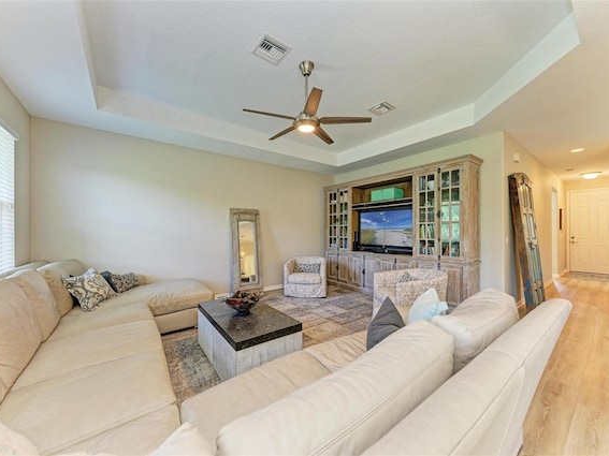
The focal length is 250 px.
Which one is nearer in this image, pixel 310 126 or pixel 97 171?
pixel 310 126

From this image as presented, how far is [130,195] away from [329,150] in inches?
137

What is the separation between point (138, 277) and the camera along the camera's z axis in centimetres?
359

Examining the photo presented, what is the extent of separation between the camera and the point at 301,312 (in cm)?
368

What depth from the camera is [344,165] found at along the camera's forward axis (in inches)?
205

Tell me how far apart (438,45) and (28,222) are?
476cm

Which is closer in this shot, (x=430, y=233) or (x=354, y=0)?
(x=354, y=0)

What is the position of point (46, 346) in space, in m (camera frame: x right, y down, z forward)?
(-1.76, 0.81, 1.73)

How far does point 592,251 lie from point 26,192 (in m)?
10.9

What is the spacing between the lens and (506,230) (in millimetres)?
3599

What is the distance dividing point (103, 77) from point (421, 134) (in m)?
4.08

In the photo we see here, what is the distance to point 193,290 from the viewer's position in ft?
10.4

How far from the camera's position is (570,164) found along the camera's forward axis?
16.7ft

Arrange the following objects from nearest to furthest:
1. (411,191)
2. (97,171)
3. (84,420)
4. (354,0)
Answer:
(84,420) < (354,0) < (97,171) < (411,191)

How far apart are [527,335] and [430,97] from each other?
2.98m

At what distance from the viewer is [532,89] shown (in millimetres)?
2479

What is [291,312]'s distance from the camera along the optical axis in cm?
368

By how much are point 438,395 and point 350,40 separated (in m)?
2.56

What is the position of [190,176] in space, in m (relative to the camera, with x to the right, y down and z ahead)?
(-1.87, -0.85, 4.16)

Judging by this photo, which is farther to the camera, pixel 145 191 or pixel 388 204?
pixel 388 204

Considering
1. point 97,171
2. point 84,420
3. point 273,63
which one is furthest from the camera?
point 97,171

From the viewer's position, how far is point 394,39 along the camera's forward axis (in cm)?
218

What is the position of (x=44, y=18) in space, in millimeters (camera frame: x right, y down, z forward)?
(-1709, -1378, 1663)
